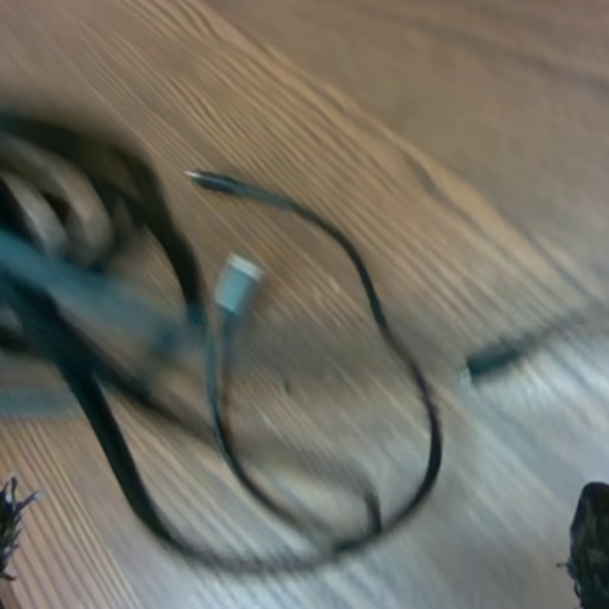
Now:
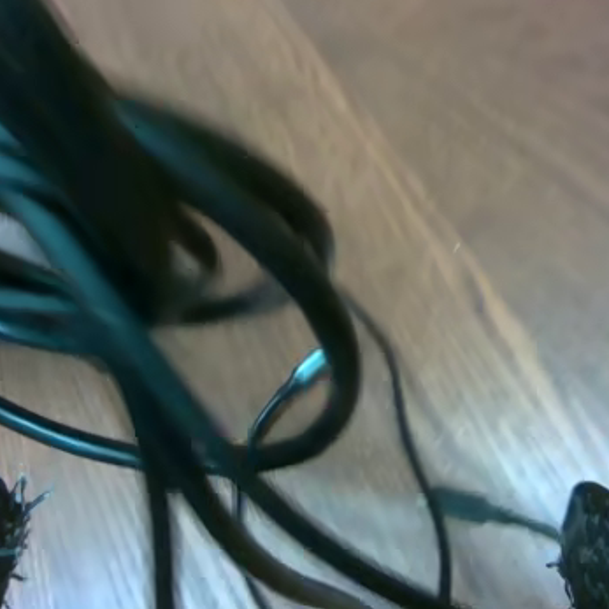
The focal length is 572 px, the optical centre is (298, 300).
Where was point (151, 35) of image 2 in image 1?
[42, 43]
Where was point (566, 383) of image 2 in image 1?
[526, 226]
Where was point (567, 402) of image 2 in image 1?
[537, 245]
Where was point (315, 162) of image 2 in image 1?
[233, 106]
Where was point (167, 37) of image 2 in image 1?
[57, 39]
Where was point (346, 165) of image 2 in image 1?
[264, 99]
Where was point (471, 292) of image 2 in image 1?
[415, 174]
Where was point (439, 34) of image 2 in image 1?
out of view
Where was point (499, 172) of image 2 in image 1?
[407, 54]
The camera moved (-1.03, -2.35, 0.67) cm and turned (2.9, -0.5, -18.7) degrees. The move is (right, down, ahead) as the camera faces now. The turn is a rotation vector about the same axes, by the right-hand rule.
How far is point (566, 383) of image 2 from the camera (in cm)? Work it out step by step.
In image 1: (526, 226)
Lens distortion: small
With the camera's turn undone = (526, 226) rotated by (-2.9, 0.5, 18.7) degrees = (538, 332)
Parallax in y = 332 - 383 = -51 px
Pixels from centre = 332 - 300 = 32 px
Depth = (focal length * move down - pixels from centre * move ahead) / parallax = (572 * (-2.35) - 32 * 0.67) / (-51) = (-1344.2 - 21.44) / (-51) = -1365.64 / (-51) = 26.8 cm
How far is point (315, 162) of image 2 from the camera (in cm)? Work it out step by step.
In image 1: (233, 106)
Lens distortion: small
With the camera's turn undone = (233, 106) rotated by (-2.9, 0.5, 18.7) degrees = (299, 128)
Parallax in y = 128 - 162 = -34 px
Pixels from centre = 128 - 300 = -172 px
Depth = (focal length * move down - pixels from centre * move ahead) / parallax = (572 * (-2.35) - (-172) * 0.67) / (-34) = (-1344.2 - (-115.24)) / (-34) = -1228.96 / (-34) = 36.1 cm
